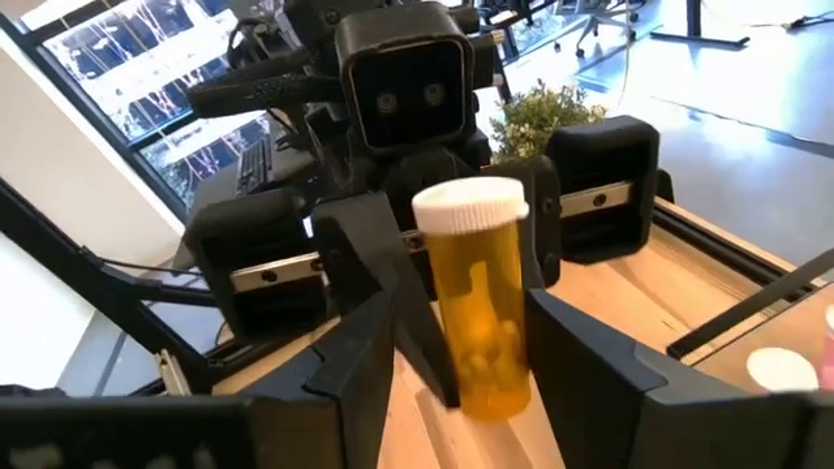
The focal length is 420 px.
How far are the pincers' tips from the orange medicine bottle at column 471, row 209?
It measures 31 millimeters.
